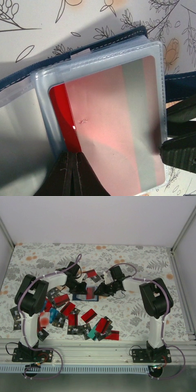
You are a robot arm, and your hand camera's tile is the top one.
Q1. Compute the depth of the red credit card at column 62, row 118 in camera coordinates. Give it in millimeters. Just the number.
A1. 82

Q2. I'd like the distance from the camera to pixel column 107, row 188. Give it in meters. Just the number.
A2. 0.107

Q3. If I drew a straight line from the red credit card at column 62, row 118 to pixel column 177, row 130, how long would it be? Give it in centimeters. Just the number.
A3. 8.0

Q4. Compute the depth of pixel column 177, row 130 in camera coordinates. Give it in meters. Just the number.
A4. 0.124

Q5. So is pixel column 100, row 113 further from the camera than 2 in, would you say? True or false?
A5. true

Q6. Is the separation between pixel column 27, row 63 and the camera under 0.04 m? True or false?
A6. false

